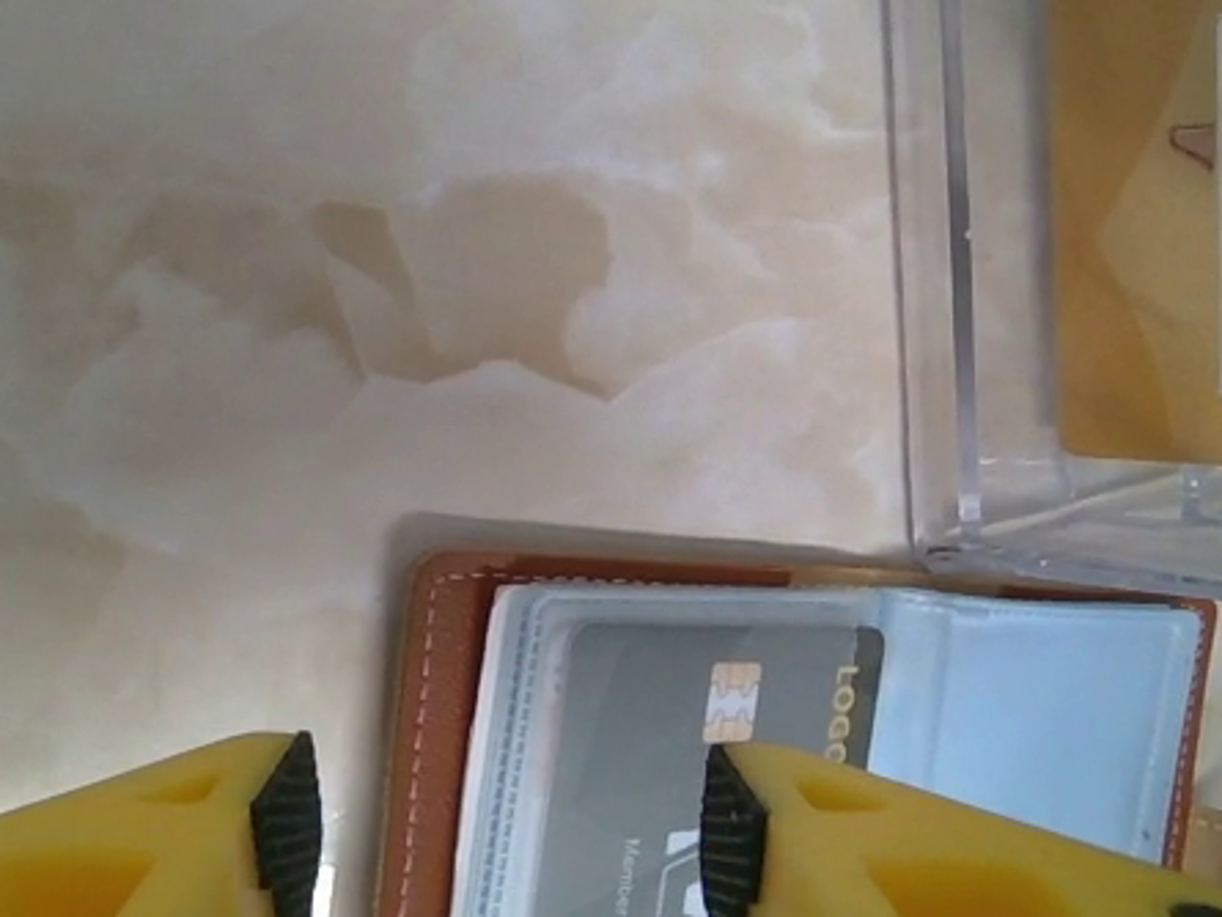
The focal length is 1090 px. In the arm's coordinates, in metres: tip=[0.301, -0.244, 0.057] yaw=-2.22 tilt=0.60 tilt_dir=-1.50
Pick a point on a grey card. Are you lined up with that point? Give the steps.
Grey card: at (638, 778)
Going straight down, the gripper lands at: (346, 650)
Error right in the picture ~ 0.035 m
Error up in the picture ~ -0.018 m
Picture right, in the arm's axes = (cos(yaw), sin(yaw)) = (cos(-2.22), sin(-2.22)) = (-0.605, -0.797)
Picture up, in the arm's axes = (-sin(yaw), cos(yaw)) = (0.797, -0.605)
Move = error right * picture right + error up * picture up = 0.035 * (-0.605, -0.797) + (-0.018) * (0.797, -0.605) = (-0.036, -0.017) m
Goal = tip + move = (0.301, -0.244) + (-0.036, -0.017) = (0.265, -0.261) m
Length of the move = sqrt((-0.036)**2 + (-0.017)**2) = 0.040 m
Lined up (within 0.02 m)? 0.040 >= 0.02, so no
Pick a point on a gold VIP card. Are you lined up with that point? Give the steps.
Gold VIP card: at (1182, 196)
Going straight down, the gripper lands at: (346, 650)
Error right in the picture ~ 0.120 m
Error up in the picture ~ 0.060 m
Picture right, in the arm's axes = (cos(yaw), sin(yaw)) = (cos(-2.22), sin(-2.22)) = (-0.605, -0.797)
Picture up, in the arm's axes = (-sin(yaw), cos(yaw)) = (0.797, -0.605)
Move = error right * picture right + error up * picture up = 0.120 * (-0.605, -0.797) + 0.060 * (0.797, -0.605) = (-0.025, -0.132) m
Goal = tip + move = (0.301, -0.244) + (-0.025, -0.132) = (0.276, -0.376) m
Length of the move = sqrt((-0.025)**2 + (-0.132)**2) = 0.134 m
Lined up (within 0.02 m)? 0.134 >= 0.02, so no
